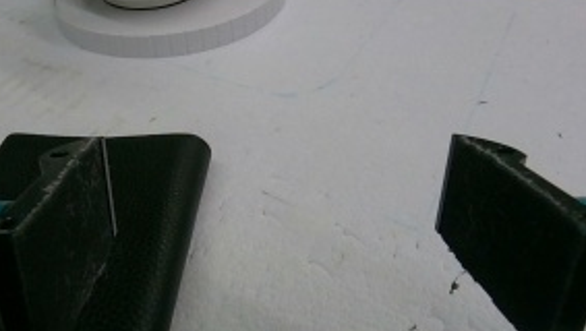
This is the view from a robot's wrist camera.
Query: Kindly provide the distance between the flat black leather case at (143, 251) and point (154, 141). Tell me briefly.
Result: Close to 5.9 centimeters.
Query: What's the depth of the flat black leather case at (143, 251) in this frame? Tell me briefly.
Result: Roughly 14.6 centimeters.
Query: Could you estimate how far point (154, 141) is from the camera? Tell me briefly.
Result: Looks like 18.9 centimeters.
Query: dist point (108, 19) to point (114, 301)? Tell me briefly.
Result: About 21.5 centimeters, straight-line.
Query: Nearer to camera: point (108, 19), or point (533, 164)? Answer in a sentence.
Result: Point (533, 164) is closest.
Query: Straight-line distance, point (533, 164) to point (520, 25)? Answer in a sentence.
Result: It's about 13.2 centimeters.
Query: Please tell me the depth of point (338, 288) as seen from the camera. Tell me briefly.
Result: Around 16.2 centimeters.
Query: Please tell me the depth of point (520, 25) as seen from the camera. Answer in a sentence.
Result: I'd say 30.3 centimeters.
